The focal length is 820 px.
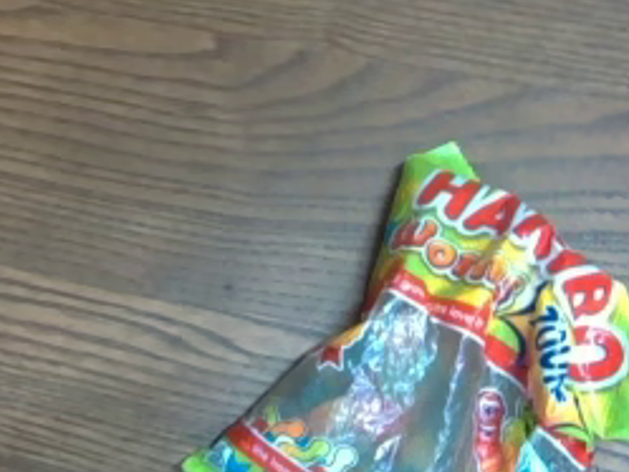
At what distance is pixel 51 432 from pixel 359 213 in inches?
5.90

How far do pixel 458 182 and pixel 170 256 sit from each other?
113 mm

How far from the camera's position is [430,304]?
293 mm

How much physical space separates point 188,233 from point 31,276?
6.6 centimetres

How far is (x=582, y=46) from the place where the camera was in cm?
37.5

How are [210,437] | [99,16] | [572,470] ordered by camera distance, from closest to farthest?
[572,470], [210,437], [99,16]

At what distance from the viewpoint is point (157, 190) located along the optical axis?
0.34 m

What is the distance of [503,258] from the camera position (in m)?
0.30

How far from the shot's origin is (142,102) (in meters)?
0.35

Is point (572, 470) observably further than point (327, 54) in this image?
No

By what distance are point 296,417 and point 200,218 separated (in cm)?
9.3

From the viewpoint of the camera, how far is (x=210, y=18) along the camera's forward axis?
0.36 m

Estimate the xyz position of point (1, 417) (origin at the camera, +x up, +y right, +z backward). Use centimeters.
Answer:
(-7.1, -12.1, -30.1)

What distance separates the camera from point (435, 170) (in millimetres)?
337

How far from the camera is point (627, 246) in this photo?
348 millimetres

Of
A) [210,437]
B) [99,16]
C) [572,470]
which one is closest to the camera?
[572,470]

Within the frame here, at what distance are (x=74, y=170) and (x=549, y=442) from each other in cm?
20.5

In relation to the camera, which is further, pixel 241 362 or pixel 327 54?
pixel 327 54

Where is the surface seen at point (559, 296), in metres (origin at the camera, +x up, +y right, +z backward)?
(-0.020, 0.078, -0.291)

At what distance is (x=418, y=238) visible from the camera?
308mm

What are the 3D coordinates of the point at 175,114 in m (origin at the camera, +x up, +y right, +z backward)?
(0.052, -0.060, -0.347)

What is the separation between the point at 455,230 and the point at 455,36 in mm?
105

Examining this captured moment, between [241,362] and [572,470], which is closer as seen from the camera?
[572,470]
